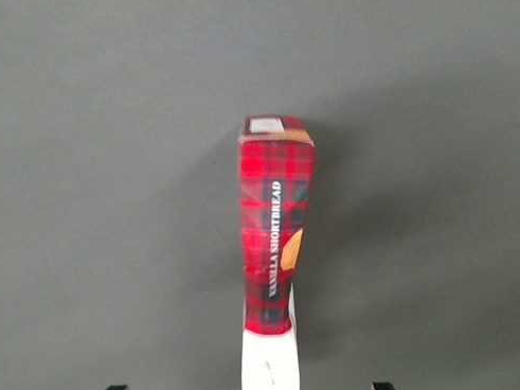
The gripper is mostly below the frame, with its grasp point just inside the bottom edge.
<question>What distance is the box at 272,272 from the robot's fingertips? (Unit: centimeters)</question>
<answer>9.4 centimeters</answer>
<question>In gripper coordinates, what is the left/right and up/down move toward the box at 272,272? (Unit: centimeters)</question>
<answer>right: 0.9 centimeters, up: 2.7 centimeters</answer>
